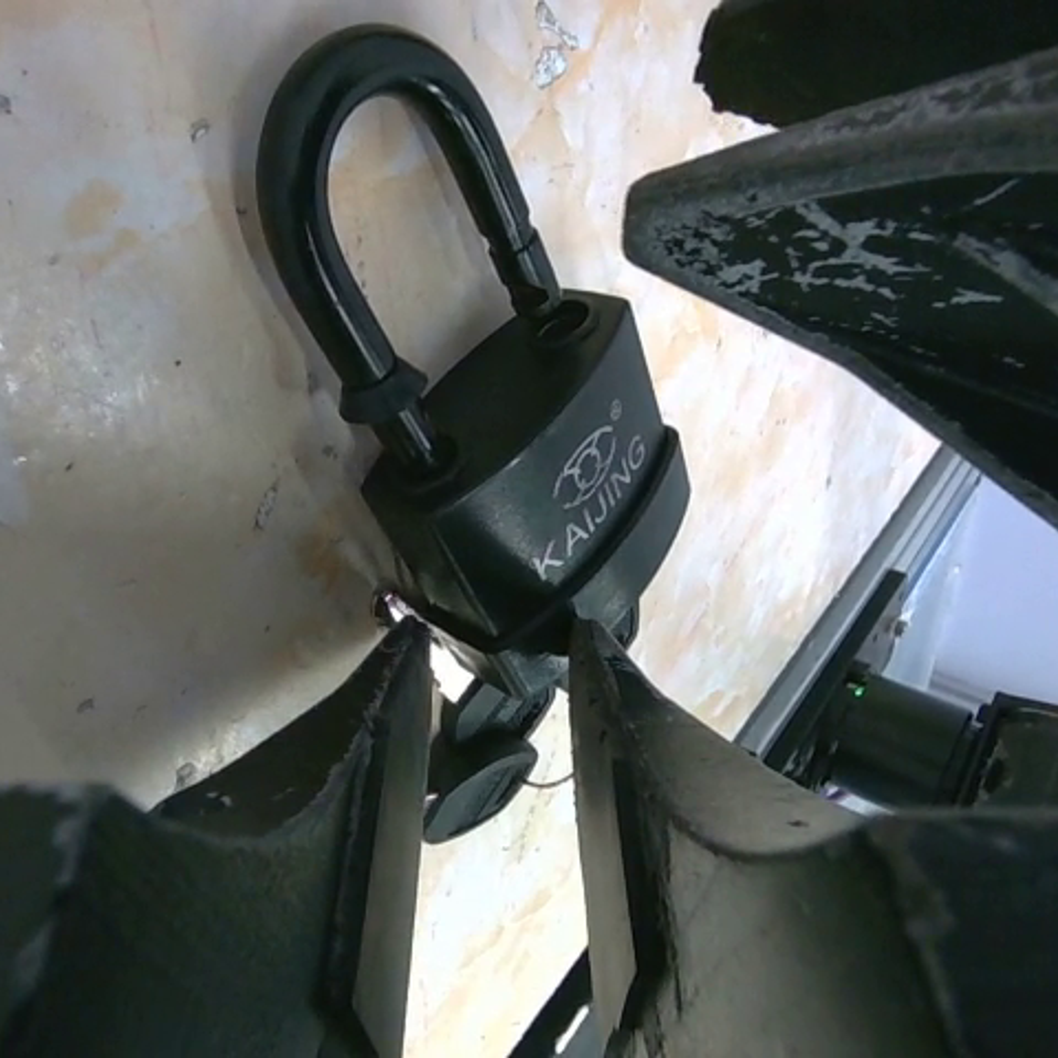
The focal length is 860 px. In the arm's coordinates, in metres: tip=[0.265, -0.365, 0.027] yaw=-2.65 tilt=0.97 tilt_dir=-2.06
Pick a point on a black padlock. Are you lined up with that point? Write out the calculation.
Black padlock: at (525, 490)
Where the gripper would land if lowered vertically: (501, 641)
Offset right in the picture ≈ -0.004 m
Offset up in the picture ≈ 0.031 m
Picture right, in the arm's axes = (cos(yaw), sin(yaw)) = (cos(-2.65), sin(-2.65)) = (-0.882, -0.472)
Picture up, in the arm's axes = (-sin(yaw), cos(yaw)) = (0.472, -0.882)
Move = offset right × picture right + offset up × picture up = -0.004 × (-0.882, -0.472) + 0.031 × (0.472, -0.882) = (0.018, -0.025) m
Target = tip + move = (0.265, -0.365) + (0.018, -0.025) = (0.283, -0.390) m
Distance to move = √(0.018² + (-0.025)²) = 0.031 m
Lined up (within 0.02 m)? 0.031 ≥ 0.02, so no
